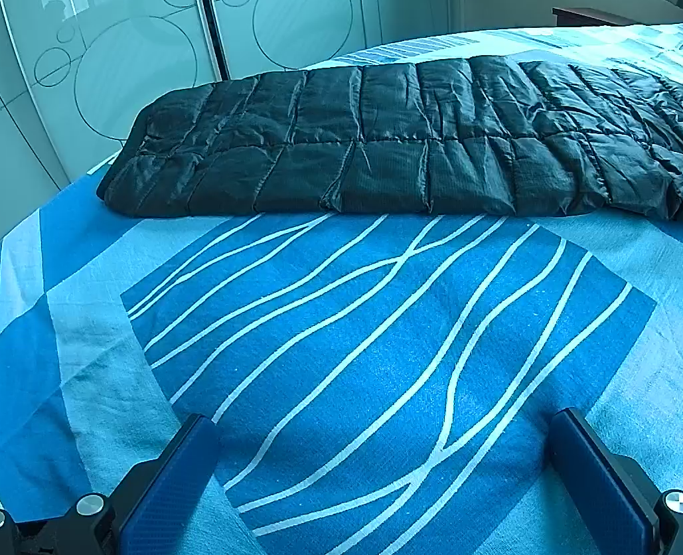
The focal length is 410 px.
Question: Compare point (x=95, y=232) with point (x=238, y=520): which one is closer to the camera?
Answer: point (x=238, y=520)

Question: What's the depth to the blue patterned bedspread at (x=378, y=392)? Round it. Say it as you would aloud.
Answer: eleven centimetres

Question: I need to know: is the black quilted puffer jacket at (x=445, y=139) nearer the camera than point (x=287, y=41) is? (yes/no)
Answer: yes

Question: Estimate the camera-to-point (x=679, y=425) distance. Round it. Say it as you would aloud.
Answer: eight centimetres

